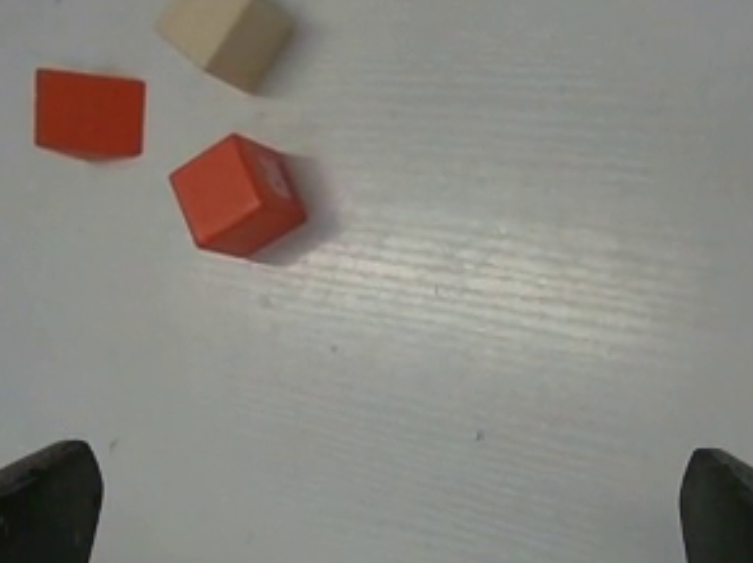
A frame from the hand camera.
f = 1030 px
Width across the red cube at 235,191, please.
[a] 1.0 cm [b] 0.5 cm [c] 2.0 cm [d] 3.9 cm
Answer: [d] 3.9 cm
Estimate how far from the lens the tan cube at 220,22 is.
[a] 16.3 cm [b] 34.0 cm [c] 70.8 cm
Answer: [b] 34.0 cm
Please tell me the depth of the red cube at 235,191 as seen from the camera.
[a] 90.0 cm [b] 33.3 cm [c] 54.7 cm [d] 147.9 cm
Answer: [b] 33.3 cm
